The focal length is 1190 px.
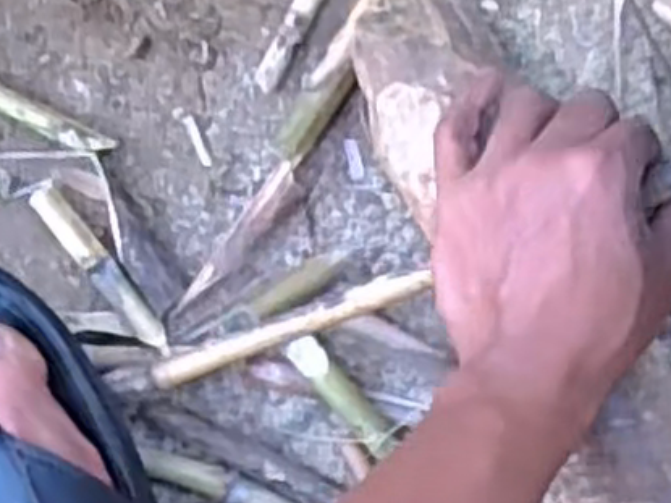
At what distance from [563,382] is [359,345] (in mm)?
147

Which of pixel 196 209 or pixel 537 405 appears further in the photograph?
pixel 196 209

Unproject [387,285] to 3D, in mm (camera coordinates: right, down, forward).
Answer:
(21, 14, 484)

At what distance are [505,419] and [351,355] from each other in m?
0.164

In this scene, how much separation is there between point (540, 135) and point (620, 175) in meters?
0.040

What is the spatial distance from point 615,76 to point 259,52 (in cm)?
16.3

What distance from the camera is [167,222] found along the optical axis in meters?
0.558

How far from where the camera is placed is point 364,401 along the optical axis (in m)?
0.525

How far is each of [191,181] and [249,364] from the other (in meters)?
0.090

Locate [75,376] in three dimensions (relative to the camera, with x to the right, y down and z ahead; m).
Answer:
(-0.107, 0.052, 0.491)

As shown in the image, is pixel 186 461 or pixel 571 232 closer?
pixel 571 232

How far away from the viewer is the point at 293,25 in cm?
54.4

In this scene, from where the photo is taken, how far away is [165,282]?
0.546 meters

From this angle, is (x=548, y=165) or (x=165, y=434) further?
(x=165, y=434)

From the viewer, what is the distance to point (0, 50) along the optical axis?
22.70 inches

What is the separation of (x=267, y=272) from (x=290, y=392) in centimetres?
5.6

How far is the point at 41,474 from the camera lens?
1.526 ft

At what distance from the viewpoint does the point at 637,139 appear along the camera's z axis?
1.451ft

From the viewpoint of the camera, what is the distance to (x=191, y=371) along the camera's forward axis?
50.4 cm

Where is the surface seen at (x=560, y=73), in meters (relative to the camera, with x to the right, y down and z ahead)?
(0.102, -0.080, 0.538)

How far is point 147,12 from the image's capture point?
56.5cm
